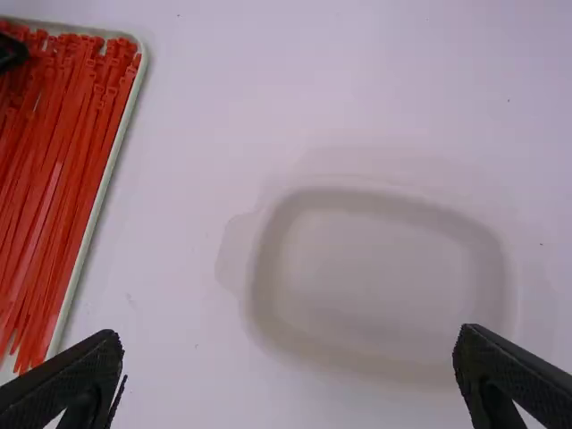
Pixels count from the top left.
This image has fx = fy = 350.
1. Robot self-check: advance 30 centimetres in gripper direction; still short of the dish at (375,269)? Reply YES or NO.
NO
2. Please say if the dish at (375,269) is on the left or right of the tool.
right
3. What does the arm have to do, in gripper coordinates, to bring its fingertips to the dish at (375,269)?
7.2 centimetres to the right / 9.1 centimetres down / 17.2 centimetres forward
